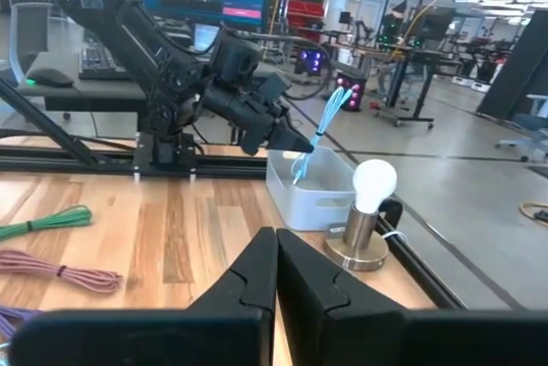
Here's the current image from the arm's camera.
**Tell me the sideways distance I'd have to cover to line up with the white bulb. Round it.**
right 17 cm

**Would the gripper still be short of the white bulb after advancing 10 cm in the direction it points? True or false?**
true

